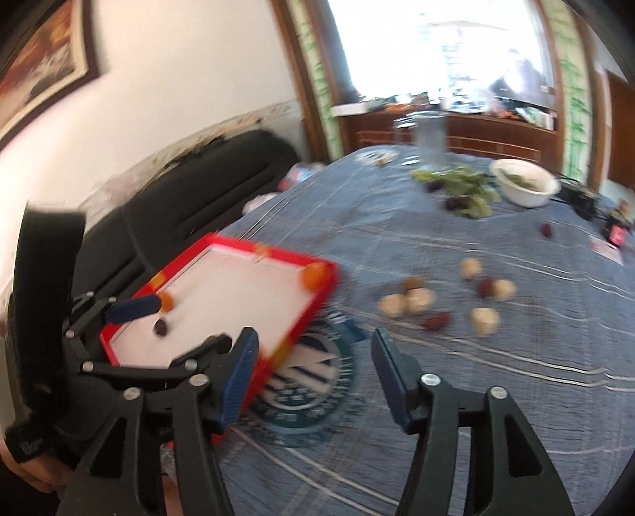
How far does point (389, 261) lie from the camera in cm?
30.5

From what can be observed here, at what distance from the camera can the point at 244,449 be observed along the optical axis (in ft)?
0.526

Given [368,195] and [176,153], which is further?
[176,153]

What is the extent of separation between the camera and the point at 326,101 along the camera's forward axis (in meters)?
1.313

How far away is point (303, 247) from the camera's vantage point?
37.3 cm

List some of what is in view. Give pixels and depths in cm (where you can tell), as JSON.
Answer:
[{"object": "red-rimmed white tray", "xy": [286, 254], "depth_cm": 32.4}, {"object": "white bowl", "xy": [523, 183]}, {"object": "brown fruit", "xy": [160, 326], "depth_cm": 26.4}]

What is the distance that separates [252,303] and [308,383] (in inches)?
5.08

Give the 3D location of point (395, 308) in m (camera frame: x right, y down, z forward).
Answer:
(0.081, 0.040, 0.235)

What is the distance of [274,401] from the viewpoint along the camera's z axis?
0.196 meters

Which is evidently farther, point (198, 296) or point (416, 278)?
point (198, 296)

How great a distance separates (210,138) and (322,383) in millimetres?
1409

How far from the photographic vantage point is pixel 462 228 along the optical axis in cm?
32.0

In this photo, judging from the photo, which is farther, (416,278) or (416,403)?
(416,278)

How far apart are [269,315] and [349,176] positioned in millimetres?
422

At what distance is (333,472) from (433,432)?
0.141 meters

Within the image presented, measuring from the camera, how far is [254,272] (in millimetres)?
340

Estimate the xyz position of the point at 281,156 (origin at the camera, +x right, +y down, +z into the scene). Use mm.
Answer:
(-190, -637, 1278)

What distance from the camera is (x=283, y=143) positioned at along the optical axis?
1.282 m
